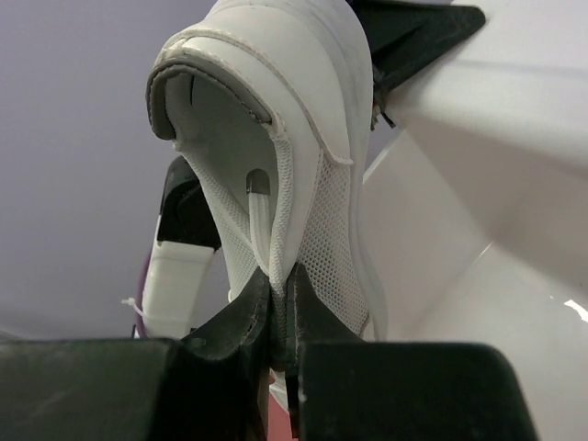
In this image, which is closer: pixel (60, 50) or pixel (401, 78)?
pixel (401, 78)

In this image, which is closer: pixel (55, 388) or pixel (240, 217)?
pixel (55, 388)

In this image, which is closer: pixel (71, 128) or pixel (97, 306)?
pixel (71, 128)

Report the depth value at pixel (549, 312). In centimeters, please.
30.3 cm

